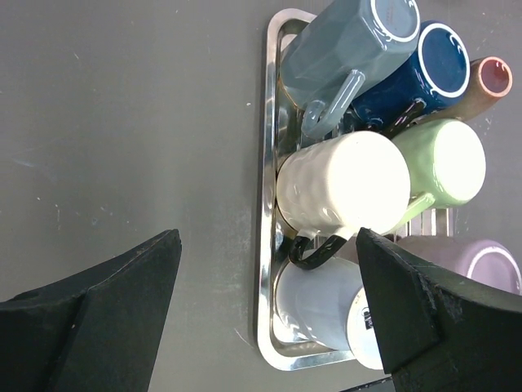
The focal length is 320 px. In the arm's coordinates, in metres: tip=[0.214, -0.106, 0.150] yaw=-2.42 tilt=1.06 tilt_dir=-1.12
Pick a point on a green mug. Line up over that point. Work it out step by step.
Green mug: at (443, 151)
Spot straight below the gripper: (200, 237)
Gap right in the image ≈ 0.188 m
Gap up in the image ≈ 0.074 m
Image right, in the arm's axes = (cos(yaw), sin(yaw)) = (cos(-2.42), sin(-2.42)) = (-0.751, -0.661)
Image up, in the arm's axes = (-sin(yaw), cos(yaw)) = (0.661, -0.751)
Move = gap right * image right + gap up * image up = 0.188 * (-0.751, -0.661) + 0.074 * (0.661, -0.751) = (-0.092, -0.180) m
New position = tip + move = (0.214, -0.106) + (-0.092, -0.180) = (0.122, -0.286) m
Distance to move = sqrt((-0.092)^2 + (-0.180)^2) = 0.202 m
Lined up to begin with (within 0.02 m)? 0.202 >= 0.02, so no
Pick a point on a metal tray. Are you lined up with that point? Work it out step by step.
Metal tray: at (285, 350)
Spot straight below the gripper: (200, 237)
Gap right in the image ≈ 0.081 m
Gap up in the image ≈ -0.103 m
Image right, in the arm's axes = (cos(yaw), sin(yaw)) = (cos(-2.42), sin(-2.42)) = (-0.751, -0.661)
Image up, in the arm's axes = (-sin(yaw), cos(yaw)) = (0.661, -0.751)
Move = gap right * image right + gap up * image up = 0.081 * (-0.751, -0.661) + (-0.103) * (0.661, -0.751) = (-0.129, 0.024) m
New position = tip + move = (0.214, -0.106) + (-0.129, 0.024) = (0.085, -0.082) m
Distance to move = sqrt((-0.129)^2 + 0.024^2) = 0.131 m
Lined up (within 0.02 m)? 0.131 >= 0.02, so no
